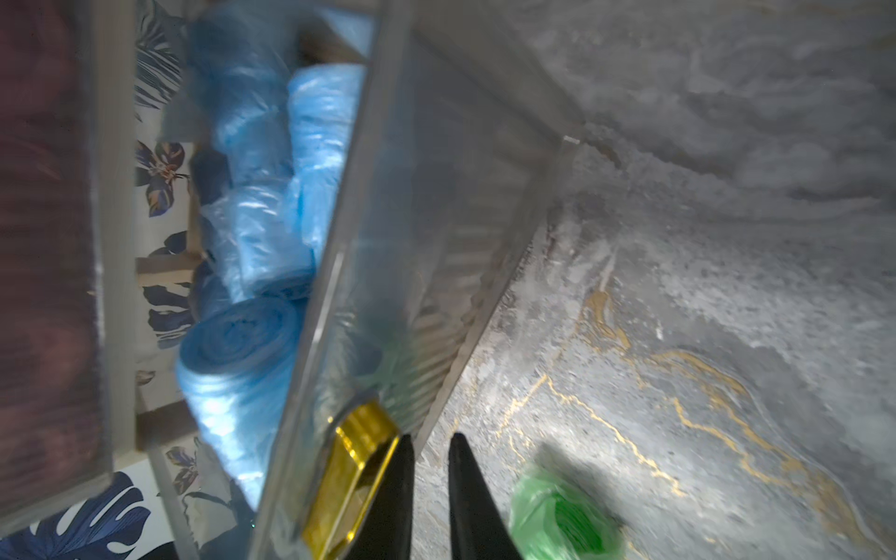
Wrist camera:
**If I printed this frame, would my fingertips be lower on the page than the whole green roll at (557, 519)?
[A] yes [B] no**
B

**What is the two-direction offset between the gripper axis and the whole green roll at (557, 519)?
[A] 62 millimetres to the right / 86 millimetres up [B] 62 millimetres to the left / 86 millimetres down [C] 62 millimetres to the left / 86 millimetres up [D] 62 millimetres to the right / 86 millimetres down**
D

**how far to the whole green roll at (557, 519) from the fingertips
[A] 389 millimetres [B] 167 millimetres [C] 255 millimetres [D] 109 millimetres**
D

